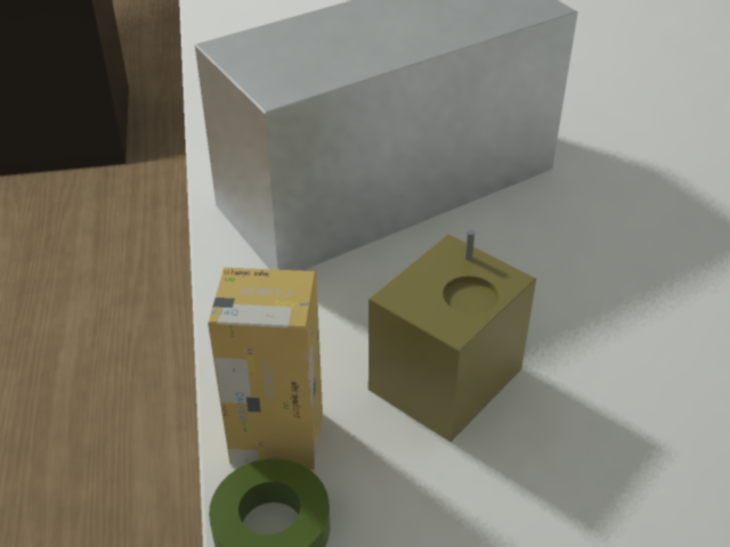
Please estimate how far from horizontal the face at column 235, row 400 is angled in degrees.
90
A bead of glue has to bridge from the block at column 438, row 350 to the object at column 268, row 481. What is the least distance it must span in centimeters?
8
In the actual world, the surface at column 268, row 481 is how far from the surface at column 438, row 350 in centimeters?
11
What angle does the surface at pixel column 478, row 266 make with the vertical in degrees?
90
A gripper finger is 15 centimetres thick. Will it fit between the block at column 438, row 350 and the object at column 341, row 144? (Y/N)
N
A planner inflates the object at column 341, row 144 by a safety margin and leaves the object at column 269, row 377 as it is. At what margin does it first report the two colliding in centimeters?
11
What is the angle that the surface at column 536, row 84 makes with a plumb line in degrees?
0
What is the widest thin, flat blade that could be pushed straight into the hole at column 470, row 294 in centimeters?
3
